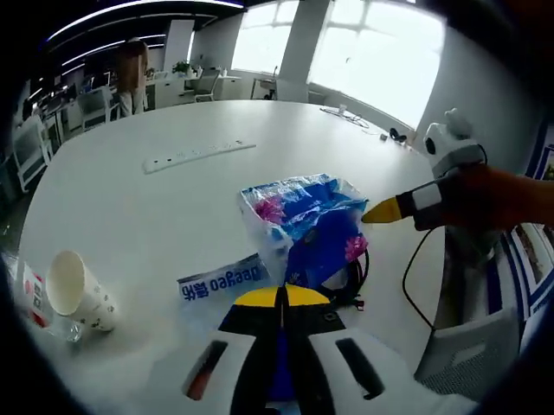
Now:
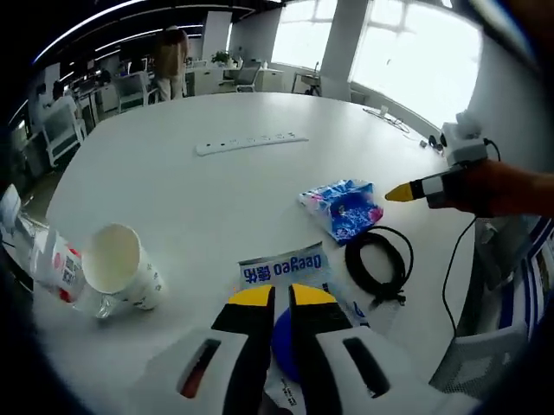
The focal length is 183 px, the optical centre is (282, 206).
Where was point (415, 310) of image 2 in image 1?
[378, 314]
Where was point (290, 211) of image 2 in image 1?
[231, 223]
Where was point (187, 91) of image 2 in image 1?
[148, 104]
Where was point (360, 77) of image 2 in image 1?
[318, 77]
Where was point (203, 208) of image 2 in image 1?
[148, 228]
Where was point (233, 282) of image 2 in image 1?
[175, 300]
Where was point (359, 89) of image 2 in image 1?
[318, 90]
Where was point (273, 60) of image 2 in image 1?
[232, 67]
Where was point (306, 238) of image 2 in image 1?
[245, 249]
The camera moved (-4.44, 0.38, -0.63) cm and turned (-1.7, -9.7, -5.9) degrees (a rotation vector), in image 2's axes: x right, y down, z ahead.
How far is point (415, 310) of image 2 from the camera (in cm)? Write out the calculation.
In image 1: (378, 314)
Lens distortion: too large to triangulate
Depth by eye ≈ 17.9 cm
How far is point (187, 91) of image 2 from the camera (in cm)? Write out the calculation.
In image 1: (148, 104)
Lens distortion: too large to triangulate
Depth by eye ≈ 221.3 cm
